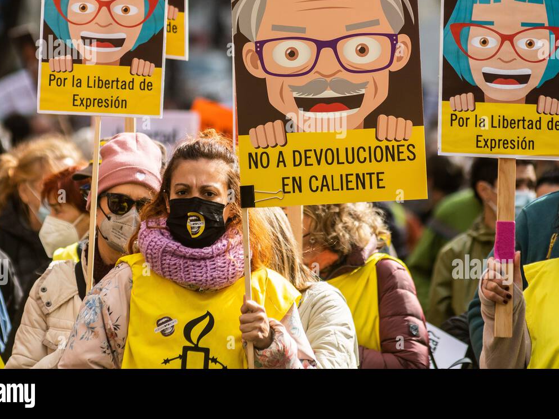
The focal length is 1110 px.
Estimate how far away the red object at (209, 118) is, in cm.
717.6
